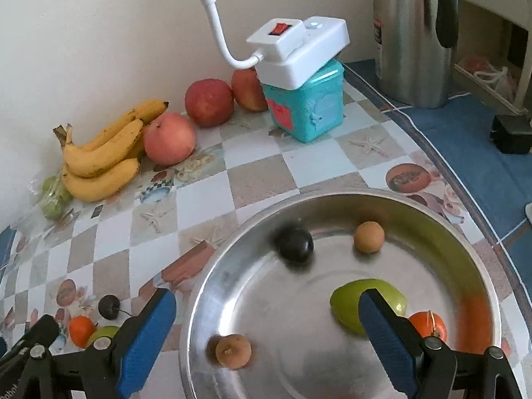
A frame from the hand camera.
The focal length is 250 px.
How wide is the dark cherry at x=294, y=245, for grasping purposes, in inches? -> 1.2in
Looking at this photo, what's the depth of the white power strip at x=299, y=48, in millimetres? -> 187mm
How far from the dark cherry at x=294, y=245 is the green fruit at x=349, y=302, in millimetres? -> 62mm
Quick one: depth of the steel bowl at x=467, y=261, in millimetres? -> 142mm
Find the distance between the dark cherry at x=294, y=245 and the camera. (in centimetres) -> 19.6cm
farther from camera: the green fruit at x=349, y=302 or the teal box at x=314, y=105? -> the teal box
